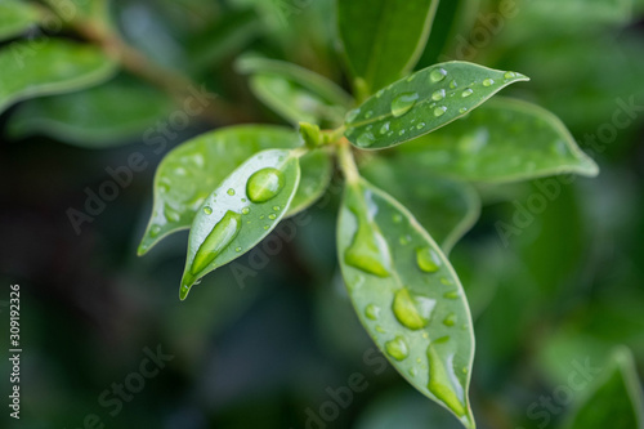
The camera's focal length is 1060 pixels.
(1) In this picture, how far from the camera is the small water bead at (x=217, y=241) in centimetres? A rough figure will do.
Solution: 16
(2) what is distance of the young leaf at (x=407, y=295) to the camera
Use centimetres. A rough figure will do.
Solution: 17
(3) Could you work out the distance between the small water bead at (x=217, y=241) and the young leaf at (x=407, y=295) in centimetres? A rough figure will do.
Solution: 4
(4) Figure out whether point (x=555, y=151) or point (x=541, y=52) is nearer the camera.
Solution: point (x=555, y=151)
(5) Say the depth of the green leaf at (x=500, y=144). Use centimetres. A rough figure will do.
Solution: 21
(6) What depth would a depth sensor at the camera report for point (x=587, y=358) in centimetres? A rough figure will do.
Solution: 27
